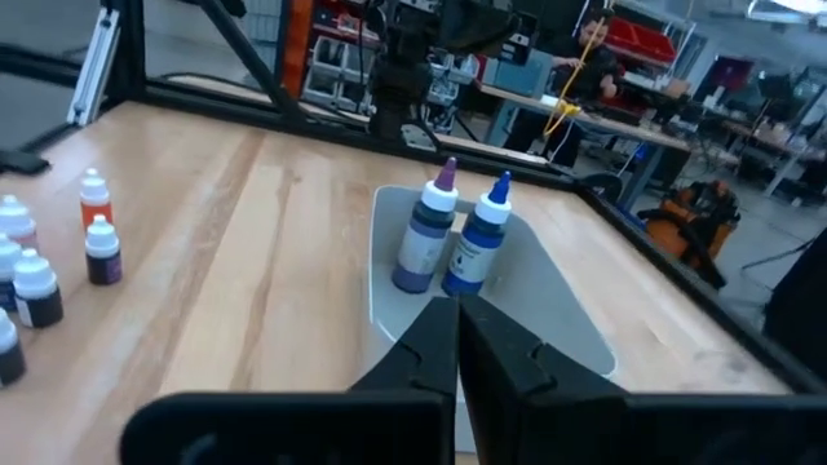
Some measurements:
Work out how far the tray seen at 526,289 is from the bottle seen at 432,217.
Answer: Roughly 97 millimeters in a straight line.
Teleop here, how wide is the bottle seen at 432,217 so I can set the jaws?
Answer: Best guess: 31 millimeters.
How long is the bottle seen at 432,217 physically?
Answer: It's about 119 millimeters long.
